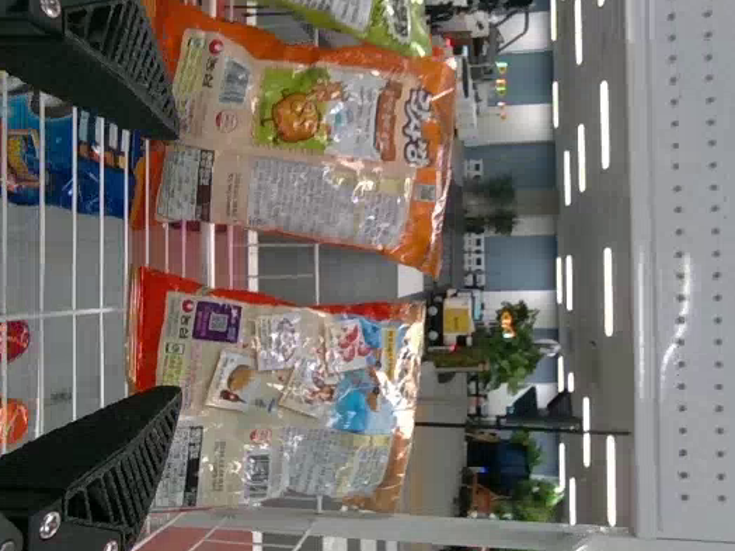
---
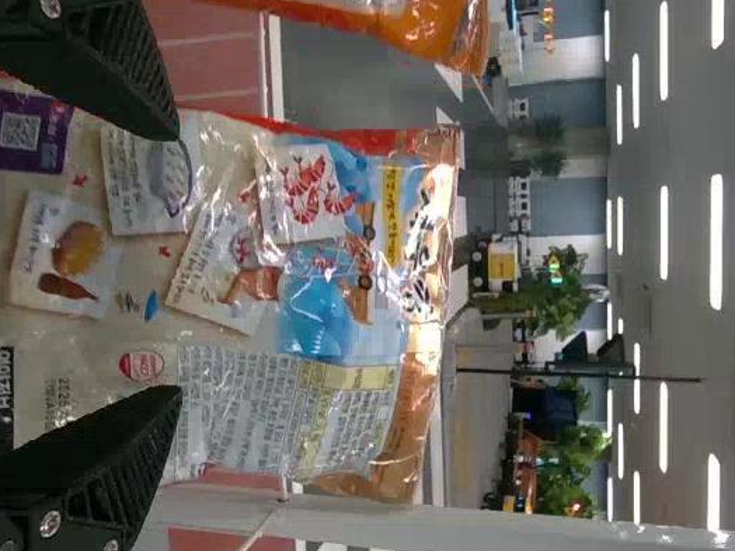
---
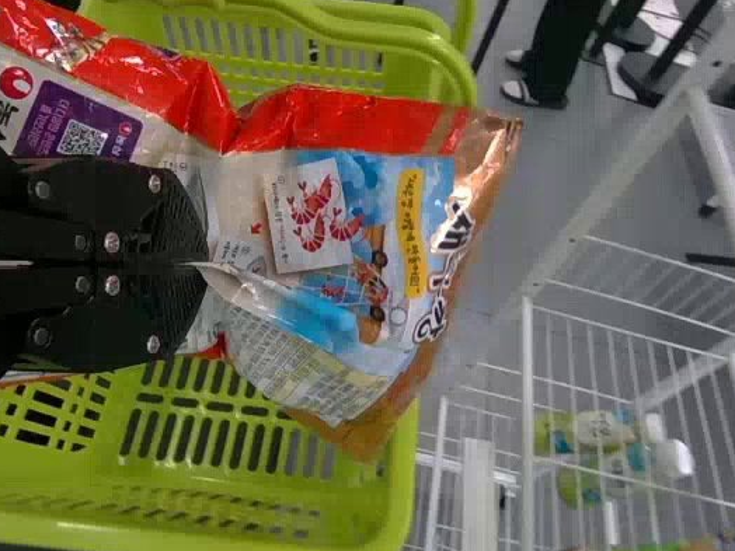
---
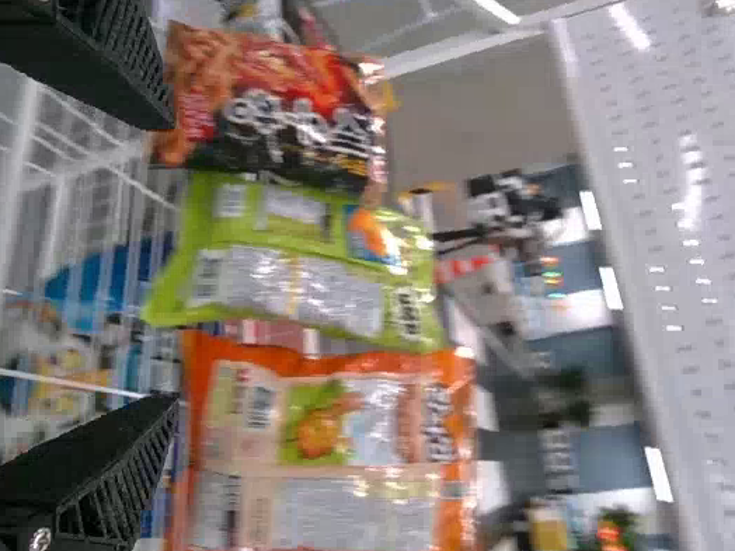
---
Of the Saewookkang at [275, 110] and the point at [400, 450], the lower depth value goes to the point at [400, 450].
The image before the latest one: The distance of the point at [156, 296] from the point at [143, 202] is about 0.025 m.
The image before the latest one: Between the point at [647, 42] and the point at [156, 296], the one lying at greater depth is the point at [647, 42].
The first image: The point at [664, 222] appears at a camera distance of 0.391 m.
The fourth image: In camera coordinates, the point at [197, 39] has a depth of 0.497 m.
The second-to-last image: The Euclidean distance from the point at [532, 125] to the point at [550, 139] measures 0.083 m.
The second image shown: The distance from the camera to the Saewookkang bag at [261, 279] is 0.202 m.
